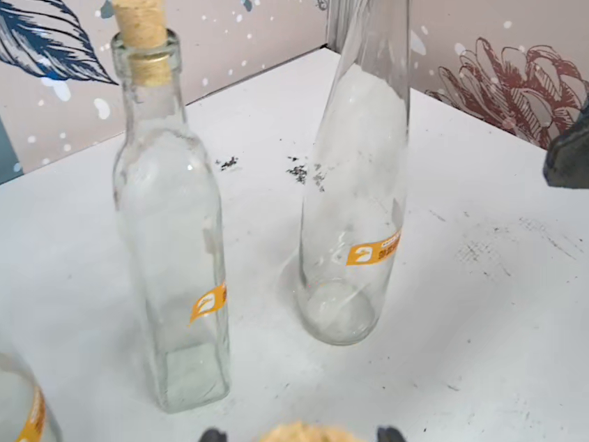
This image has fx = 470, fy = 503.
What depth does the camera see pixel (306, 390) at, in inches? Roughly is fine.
Estimated at 15 in.

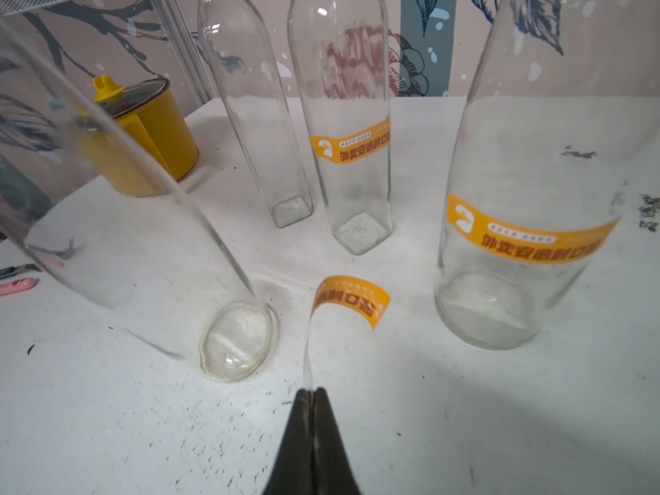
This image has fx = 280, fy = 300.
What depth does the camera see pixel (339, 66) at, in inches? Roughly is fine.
Estimated at 7 in.

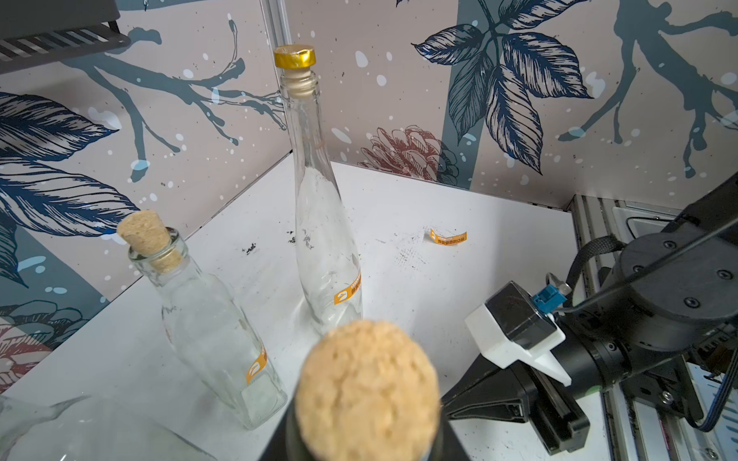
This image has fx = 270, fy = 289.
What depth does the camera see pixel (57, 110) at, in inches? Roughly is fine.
Estimated at 14 in.

